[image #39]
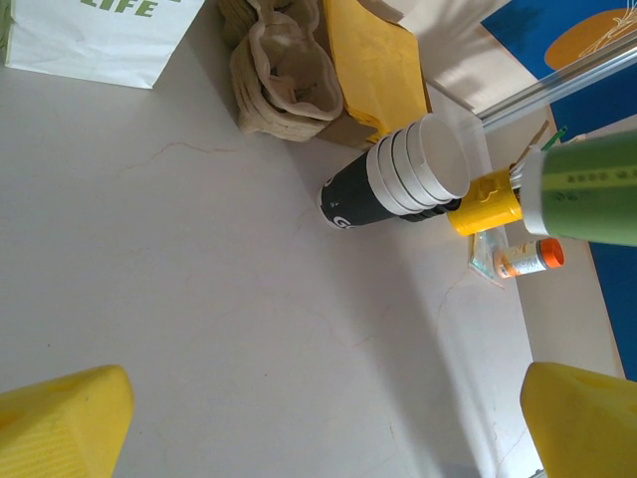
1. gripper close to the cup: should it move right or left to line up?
right
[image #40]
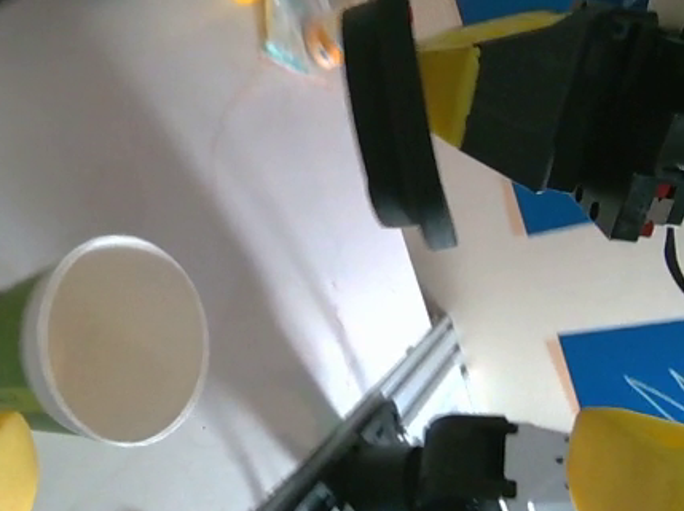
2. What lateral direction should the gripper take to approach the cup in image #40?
left
